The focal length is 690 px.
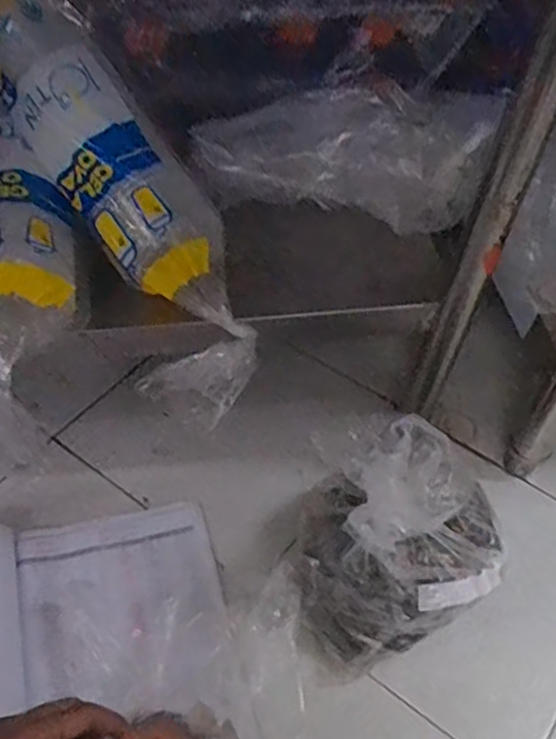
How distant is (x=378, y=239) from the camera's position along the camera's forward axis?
0.733 meters

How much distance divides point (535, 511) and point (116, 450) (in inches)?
19.13

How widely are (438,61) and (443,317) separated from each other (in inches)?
10.84

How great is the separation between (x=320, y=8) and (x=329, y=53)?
47 millimetres

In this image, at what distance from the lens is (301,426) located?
2.692 feet

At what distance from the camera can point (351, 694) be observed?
63.3 centimetres

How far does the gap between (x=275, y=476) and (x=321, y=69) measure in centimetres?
44.3

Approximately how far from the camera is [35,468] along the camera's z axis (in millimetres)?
773

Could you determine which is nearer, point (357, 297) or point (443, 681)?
point (443, 681)

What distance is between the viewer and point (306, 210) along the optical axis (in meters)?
0.700

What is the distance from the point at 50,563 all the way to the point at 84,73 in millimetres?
469

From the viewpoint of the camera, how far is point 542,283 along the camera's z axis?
0.732 meters

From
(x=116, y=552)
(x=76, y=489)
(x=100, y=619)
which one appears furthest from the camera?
(x=76, y=489)

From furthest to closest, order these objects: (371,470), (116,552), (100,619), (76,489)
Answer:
(76,489), (116,552), (100,619), (371,470)

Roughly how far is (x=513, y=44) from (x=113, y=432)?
0.585 meters

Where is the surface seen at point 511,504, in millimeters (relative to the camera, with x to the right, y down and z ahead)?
(263, 154, 782)

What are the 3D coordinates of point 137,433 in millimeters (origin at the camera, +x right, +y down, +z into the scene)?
(-166, 77, 810)

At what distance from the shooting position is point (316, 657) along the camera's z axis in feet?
2.159

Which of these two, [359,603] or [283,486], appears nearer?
[359,603]

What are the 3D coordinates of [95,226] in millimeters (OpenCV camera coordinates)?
(-158, -123, 605)

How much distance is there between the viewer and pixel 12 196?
56.7 cm

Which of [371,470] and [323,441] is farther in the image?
[323,441]

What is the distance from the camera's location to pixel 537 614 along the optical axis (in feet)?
2.322
